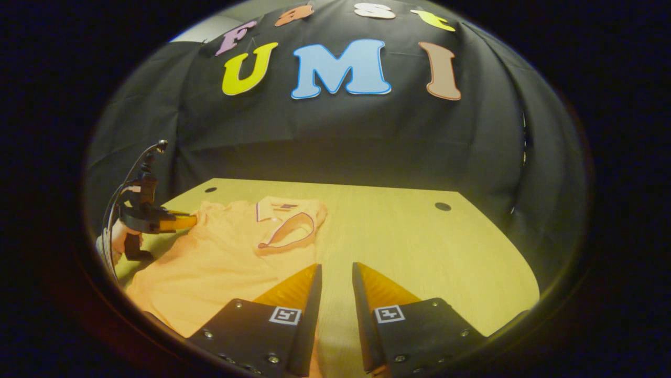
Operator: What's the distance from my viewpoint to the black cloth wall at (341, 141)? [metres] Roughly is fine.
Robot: About 0.54m
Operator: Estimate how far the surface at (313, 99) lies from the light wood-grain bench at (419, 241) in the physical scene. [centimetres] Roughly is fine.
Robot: About 57cm
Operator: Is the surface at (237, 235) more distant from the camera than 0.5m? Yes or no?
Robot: No
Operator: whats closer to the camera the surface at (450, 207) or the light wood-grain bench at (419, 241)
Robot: The light wood-grain bench at (419, 241)
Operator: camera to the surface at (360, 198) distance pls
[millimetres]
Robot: About 498mm
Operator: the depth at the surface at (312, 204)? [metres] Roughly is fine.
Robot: About 0.43m
